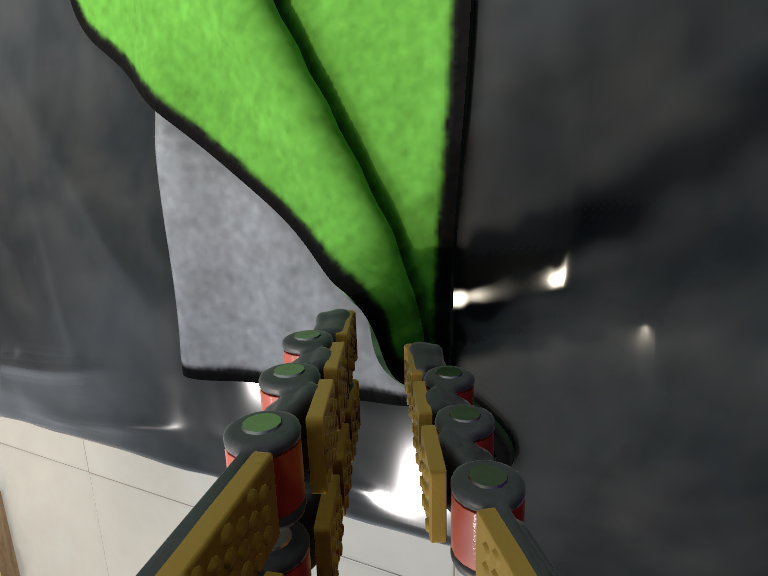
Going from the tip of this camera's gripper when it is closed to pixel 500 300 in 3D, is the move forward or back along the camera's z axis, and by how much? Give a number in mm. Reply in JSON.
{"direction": "forward", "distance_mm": 28}

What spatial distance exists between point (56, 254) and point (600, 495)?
12.32 inches

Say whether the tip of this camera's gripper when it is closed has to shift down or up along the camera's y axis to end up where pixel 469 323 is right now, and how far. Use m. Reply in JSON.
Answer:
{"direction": "up", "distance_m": 0.019}

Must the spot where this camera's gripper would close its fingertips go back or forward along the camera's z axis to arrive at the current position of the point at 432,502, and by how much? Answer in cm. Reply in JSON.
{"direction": "back", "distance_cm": 5.7}

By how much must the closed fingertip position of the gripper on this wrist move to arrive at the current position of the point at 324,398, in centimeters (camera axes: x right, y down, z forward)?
(-1.2, -0.9, -5.3)

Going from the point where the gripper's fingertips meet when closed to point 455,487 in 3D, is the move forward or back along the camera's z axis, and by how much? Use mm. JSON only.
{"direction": "back", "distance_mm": 65}

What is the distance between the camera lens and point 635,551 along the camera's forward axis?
0.193 m

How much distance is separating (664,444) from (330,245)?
0.140 m

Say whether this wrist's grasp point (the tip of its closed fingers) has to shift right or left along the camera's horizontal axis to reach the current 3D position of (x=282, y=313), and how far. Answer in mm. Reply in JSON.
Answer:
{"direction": "left", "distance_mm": 45}

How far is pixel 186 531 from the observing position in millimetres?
73

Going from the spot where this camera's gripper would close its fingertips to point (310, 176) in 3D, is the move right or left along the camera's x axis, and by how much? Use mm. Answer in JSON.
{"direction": "left", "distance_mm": 27}

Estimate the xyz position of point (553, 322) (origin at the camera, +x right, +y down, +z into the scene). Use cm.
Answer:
(6.2, 1.3, 18.7)

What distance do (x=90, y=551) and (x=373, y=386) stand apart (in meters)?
1.991

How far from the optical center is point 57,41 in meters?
0.265

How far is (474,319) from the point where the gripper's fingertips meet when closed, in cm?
5.4

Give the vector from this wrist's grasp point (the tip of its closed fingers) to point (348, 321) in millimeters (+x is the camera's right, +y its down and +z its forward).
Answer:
(-11, -22, 1)

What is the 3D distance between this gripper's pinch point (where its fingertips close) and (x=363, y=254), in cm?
5.2

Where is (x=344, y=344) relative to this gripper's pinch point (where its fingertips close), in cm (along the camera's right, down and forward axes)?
(-1.0, -1.7, -1.9)

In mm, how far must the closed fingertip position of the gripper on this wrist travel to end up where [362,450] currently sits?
84

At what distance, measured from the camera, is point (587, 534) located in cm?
19.9
